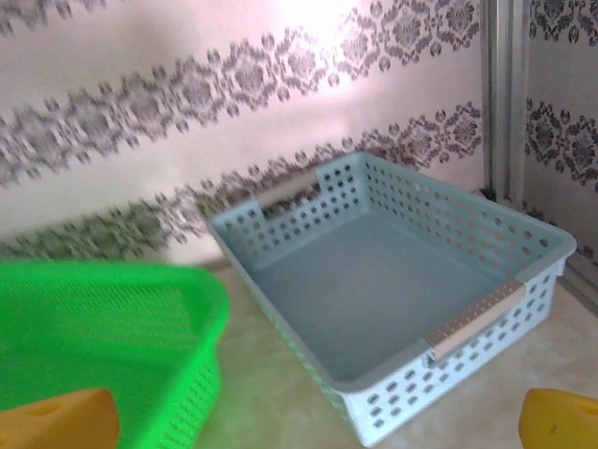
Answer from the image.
Prompt: How far should the hand move laterally to line up with the green basket at (130, 329)? Reply in plain English.
Response: The side-to-side move that centers the gripper on the green basket at (130, 329) is 19.2 cm to the left.

Prompt: would 50 cm of forward travel leave the gripper short of the light blue basket at (397, 279)
(Y/N)
Response: N

Prompt: Should the end effector go left or right so it's aligned with the light blue basket at (397, 279)? Reply in plain English.
Response: To center on the light blue basket at (397, 279), the arm must translate right.

Prompt: Approach-axis distance from fingertips to the green basket at (130, 329), please. Reply in plain English.
Response: To be level with the green basket at (130, 329), the gripper must still advance 27.9 cm.

